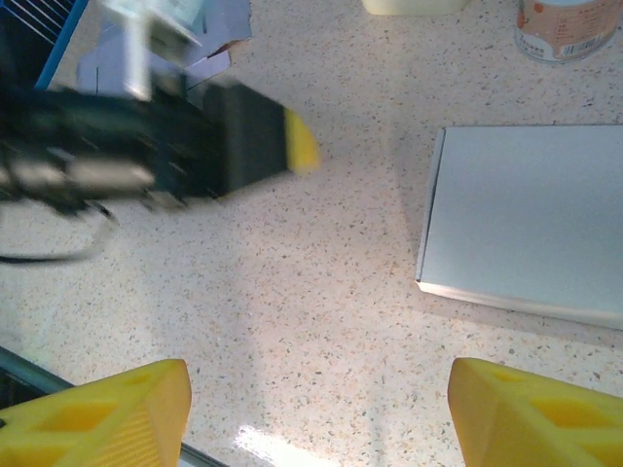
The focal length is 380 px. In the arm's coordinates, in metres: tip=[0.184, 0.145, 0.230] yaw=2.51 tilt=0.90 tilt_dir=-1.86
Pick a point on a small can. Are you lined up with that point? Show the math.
Small can: at (565, 24)
Going straight down, the gripper lands at: (432, 382)
Gap right in the picture ≈ 0.131 m
Gap up in the picture ≈ 0.248 m
Picture right, in the arm's axes = (cos(yaw), sin(yaw)) = (cos(2.51), sin(2.51)) = (-0.807, 0.590)
Picture up, in the arm's axes = (-sin(yaw), cos(yaw)) = (-0.590, -0.807)
Move = gap right × picture right + gap up × picture up = 0.131 × (-0.807, 0.590) + 0.248 × (-0.590, -0.807) = (-0.252, -0.123) m
New position = tip + move = (0.184, 0.145) + (-0.252, -0.123) = (-0.068, 0.022) m
Length of the move = √((-0.252)² + (-0.123)²) = 0.280 m
Lined up (within 0.02 m)? 0.280 ≥ 0.02, so no
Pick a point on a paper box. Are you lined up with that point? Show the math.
Paper box: at (531, 214)
Going straight down, the gripper lands at: (432, 382)
Gap right in the picture ≈ 0.083 m
Gap up in the picture ≈ 0.108 m
Picture right, in the arm's axes = (cos(yaw), sin(yaw)) = (cos(2.51), sin(2.51)) = (-0.807, 0.590)
Picture up, in the arm's axes = (-sin(yaw), cos(yaw)) = (-0.590, -0.807)
Move = gap right × picture right + gap up × picture up = 0.083 × (-0.807, 0.590) + 0.108 × (-0.590, -0.807) = (-0.131, -0.038) m
New position = tip + move = (0.184, 0.145) + (-0.131, -0.038) = (0.053, 0.107) m
Length of the move = √((-0.131)² + (-0.038)²) = 0.136 m
Lined up (within 0.02 m)? 0.136 ≥ 0.02, so no
